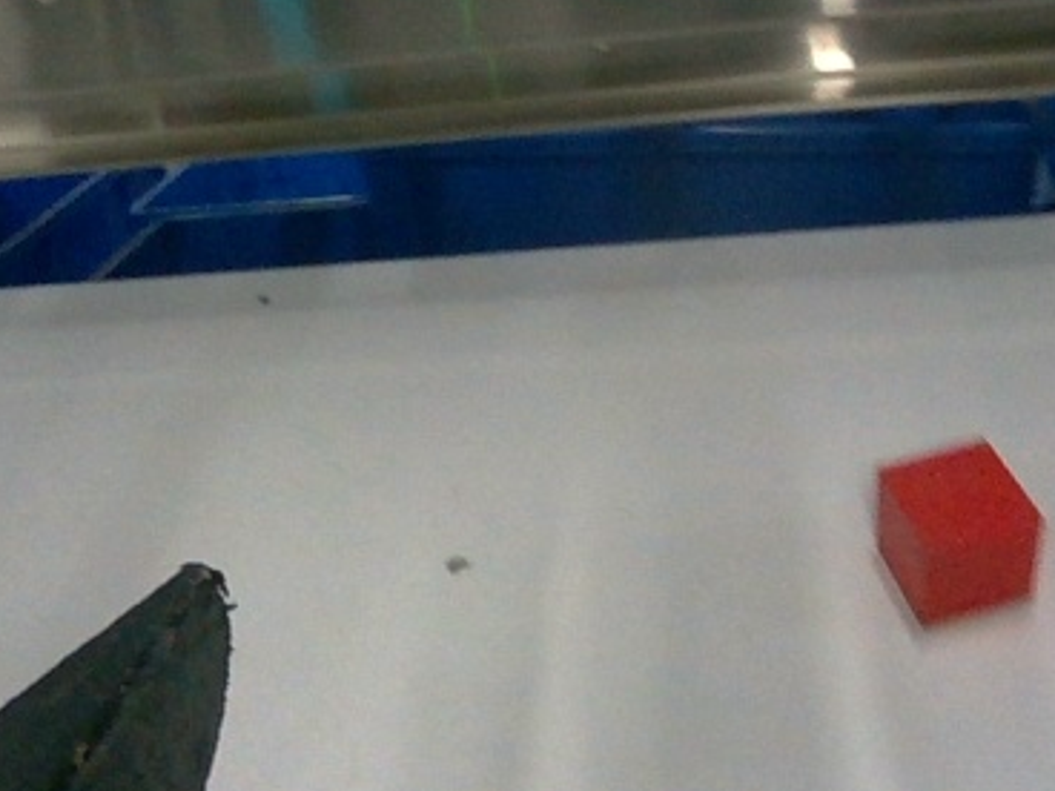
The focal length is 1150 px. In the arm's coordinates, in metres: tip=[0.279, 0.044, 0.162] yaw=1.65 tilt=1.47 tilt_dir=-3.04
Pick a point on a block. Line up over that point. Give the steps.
Block: at (961, 531)
Spot straight below the gripper: below the image
Error right in the image ≈ 0.066 m
Error up in the image ≈ 0.162 m
Image right, in the arm's axes = (cos(yaw), sin(yaw)) = (cos(1.65), sin(1.65)) = (-0.079, 0.997)
Image up, in the arm's axes = (-sin(yaw), cos(yaw)) = (-0.997, -0.079)
Move = error right × image right + error up × image up = 0.066 × (-0.079, 0.997) + 0.162 × (-0.997, -0.079) = (-0.167, 0.053) m
Goal = tip + move = (0.279, 0.044) + (-0.167, 0.053) = (0.112, 0.097) m
Length of the move = √((-0.167)² + 0.053²) = 0.175 m
Lined up before the move (within 0.02 m)? 0.175 ≥ 0.02, so no
